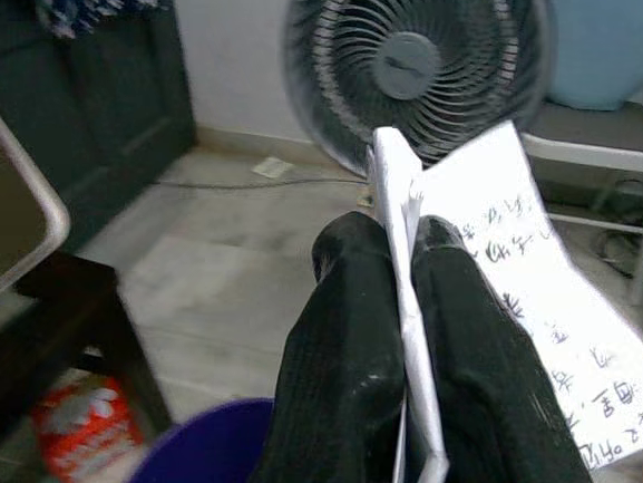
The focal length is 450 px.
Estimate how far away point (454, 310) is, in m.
0.064
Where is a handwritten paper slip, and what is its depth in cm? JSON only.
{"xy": [620, 404], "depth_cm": 10.1}
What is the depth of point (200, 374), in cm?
89.2
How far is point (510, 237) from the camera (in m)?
0.113
